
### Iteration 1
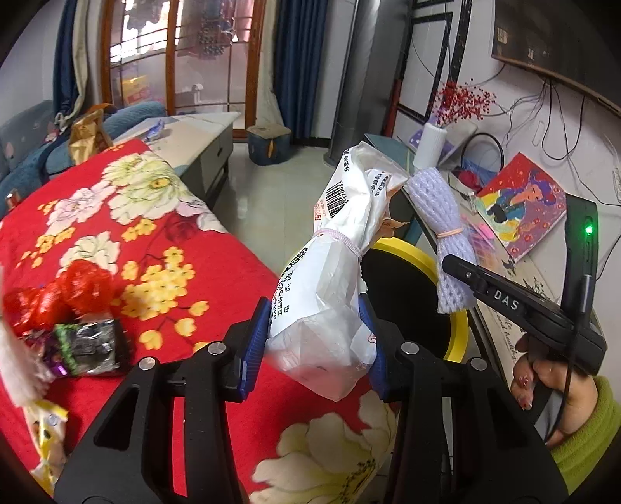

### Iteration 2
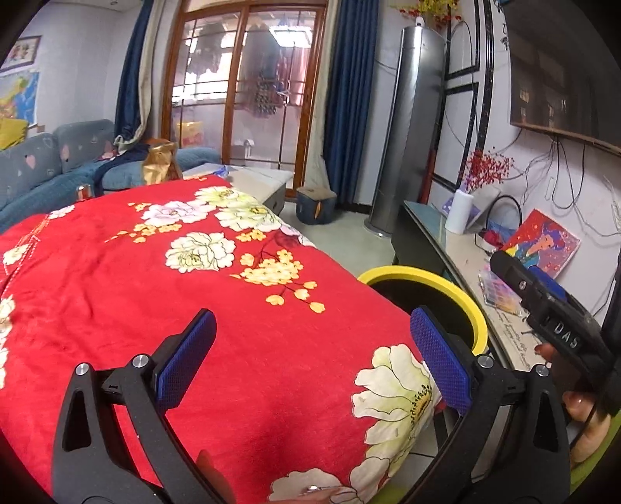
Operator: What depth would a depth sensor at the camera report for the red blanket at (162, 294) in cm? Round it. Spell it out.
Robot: Twenty-five centimetres
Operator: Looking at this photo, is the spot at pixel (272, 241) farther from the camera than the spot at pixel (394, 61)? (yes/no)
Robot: No
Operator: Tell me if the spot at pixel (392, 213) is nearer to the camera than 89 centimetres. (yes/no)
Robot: No
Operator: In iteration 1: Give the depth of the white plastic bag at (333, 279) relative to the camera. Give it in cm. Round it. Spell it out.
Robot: Eleven centimetres
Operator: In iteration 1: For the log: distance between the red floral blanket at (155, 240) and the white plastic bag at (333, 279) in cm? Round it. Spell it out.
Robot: Twenty-two centimetres
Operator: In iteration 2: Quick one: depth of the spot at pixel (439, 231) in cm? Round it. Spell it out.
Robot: Ninety-six centimetres
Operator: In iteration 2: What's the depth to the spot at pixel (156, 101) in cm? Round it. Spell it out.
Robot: One hundred eighty-six centimetres
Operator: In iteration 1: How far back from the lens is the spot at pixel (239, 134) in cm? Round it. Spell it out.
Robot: One hundred ninety-seven centimetres
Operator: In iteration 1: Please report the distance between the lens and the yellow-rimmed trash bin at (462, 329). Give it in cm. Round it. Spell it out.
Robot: Twenty-seven centimetres
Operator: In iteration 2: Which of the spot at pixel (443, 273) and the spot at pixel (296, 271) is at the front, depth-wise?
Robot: The spot at pixel (296, 271)
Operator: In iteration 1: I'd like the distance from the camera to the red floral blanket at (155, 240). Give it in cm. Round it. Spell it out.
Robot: Twenty-three centimetres
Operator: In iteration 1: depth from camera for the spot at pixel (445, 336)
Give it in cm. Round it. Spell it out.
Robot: Twenty-nine centimetres
